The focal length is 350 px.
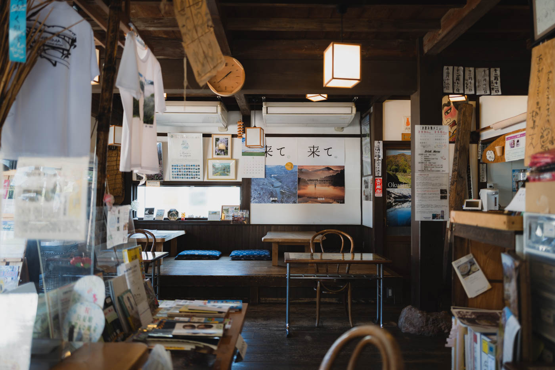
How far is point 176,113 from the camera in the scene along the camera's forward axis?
5441 millimetres

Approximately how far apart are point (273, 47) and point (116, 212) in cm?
265

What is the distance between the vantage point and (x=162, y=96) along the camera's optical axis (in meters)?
1.96

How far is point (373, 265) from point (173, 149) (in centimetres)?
385

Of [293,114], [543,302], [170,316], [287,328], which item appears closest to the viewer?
[543,302]

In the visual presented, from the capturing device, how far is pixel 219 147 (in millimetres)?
6113

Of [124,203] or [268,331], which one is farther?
[124,203]

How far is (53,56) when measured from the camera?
4.47ft

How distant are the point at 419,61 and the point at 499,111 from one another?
239cm

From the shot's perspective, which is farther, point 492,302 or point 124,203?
point 124,203

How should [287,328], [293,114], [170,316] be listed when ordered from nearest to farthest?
[170,316] → [287,328] → [293,114]

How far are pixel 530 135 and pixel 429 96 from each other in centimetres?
190

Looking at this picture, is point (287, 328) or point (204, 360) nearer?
point (204, 360)

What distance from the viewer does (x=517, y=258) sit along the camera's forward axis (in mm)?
1185

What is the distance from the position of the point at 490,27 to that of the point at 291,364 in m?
3.54

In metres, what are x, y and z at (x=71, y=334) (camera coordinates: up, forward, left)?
(-0.54, 1.25, 0.74)

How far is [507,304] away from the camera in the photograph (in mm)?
1259

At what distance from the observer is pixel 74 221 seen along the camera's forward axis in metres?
1.37

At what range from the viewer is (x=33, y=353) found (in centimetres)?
107

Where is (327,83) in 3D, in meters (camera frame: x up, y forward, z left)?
(0.83, 2.84, -0.41)

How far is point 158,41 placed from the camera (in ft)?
11.4

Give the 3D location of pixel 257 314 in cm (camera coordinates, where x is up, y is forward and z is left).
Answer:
(-152, 404, 23)

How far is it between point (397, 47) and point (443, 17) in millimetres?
581
